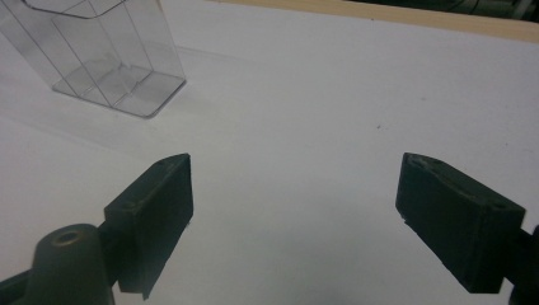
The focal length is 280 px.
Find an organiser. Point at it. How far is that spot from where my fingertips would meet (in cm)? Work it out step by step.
Where the fingertips would meet: pixel (290, 168), depth ~ 11.2 cm
Organiser: pixel (108, 57), depth ~ 19.9 cm
Ahead = object depth - fingertip depth = 19.9 - 11.2 = 8.7 cm
Right of the fingertips ~ -12.5 cm
Down from the fingertips ~ -7.5 cm
Total distance = sqrt(ahead**2 + right**2 + down**2) = sqrt(8.7**2 + (-12.5)**2 + (-7.5)**2) = 17.0 cm
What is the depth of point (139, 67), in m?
0.22
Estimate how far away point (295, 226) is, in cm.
16.6
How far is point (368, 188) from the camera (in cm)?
17.9
